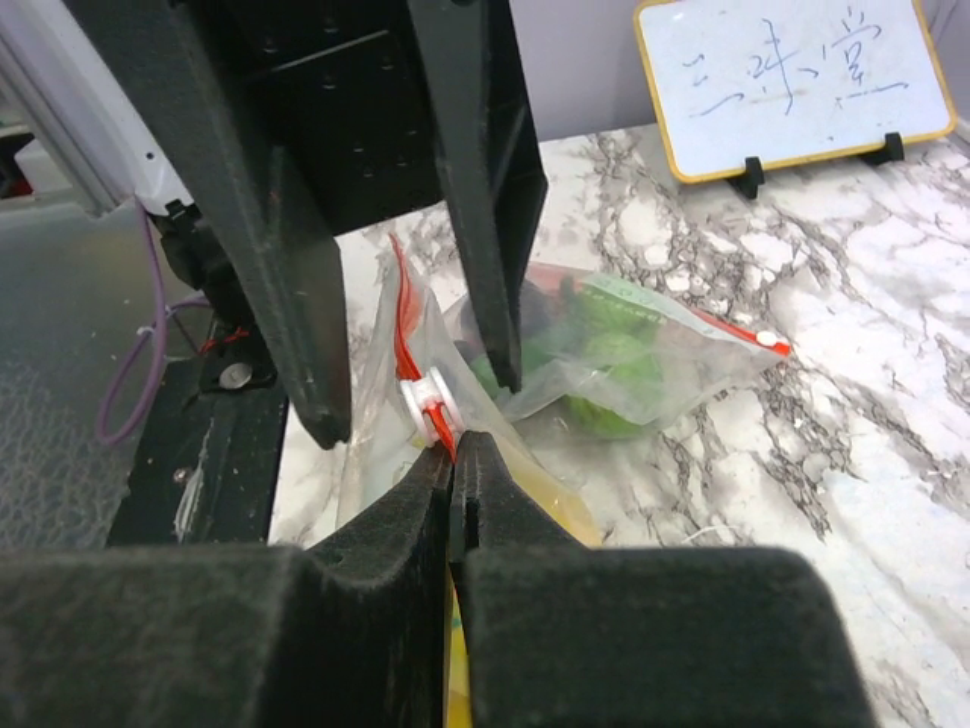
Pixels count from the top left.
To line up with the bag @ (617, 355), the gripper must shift right.
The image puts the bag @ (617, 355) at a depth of 16.2 in.
